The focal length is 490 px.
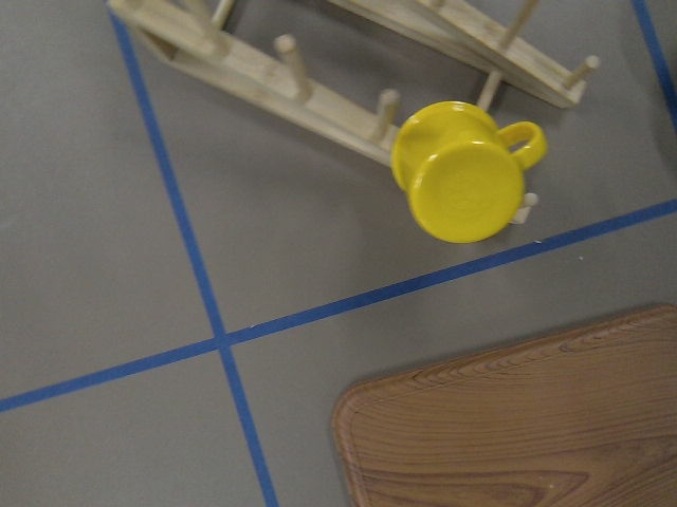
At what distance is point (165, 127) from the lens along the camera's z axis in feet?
1.288

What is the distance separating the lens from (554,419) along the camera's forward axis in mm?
373

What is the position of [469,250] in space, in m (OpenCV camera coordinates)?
(0.103, -0.004, 0.389)

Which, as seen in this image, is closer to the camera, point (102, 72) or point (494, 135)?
point (494, 135)

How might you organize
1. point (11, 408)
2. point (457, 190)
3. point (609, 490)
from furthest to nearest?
point (11, 408) > point (609, 490) > point (457, 190)

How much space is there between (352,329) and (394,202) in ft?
0.348

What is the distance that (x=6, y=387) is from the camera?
1.300 feet

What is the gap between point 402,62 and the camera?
38.9cm

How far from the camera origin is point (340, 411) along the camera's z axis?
379 mm

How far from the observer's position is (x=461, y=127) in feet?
0.968

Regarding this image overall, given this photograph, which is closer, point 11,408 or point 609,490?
point 609,490

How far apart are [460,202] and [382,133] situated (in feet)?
0.244

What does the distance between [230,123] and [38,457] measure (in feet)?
1.025

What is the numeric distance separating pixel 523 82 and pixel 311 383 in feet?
0.941

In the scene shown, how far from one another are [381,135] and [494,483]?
0.273 m

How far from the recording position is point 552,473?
0.373 meters

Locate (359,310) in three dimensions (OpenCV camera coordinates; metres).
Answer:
(0.016, 0.043, 0.391)

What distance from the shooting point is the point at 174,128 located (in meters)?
0.392

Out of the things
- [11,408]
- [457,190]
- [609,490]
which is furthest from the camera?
[11,408]

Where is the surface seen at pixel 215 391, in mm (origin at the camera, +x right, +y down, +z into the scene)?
(-99, 109, 393)

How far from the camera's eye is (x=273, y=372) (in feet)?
1.287

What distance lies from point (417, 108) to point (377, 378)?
0.713 ft

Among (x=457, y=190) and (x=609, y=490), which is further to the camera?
(x=609, y=490)
